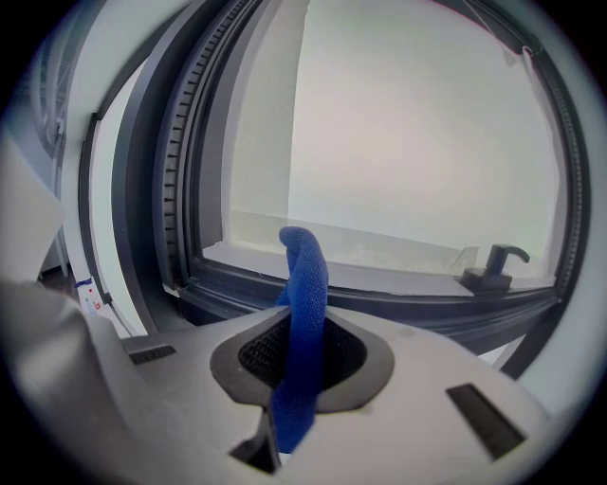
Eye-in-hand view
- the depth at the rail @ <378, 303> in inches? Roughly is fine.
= 4
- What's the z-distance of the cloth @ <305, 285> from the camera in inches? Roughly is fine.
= 3
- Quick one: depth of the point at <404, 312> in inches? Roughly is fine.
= 4
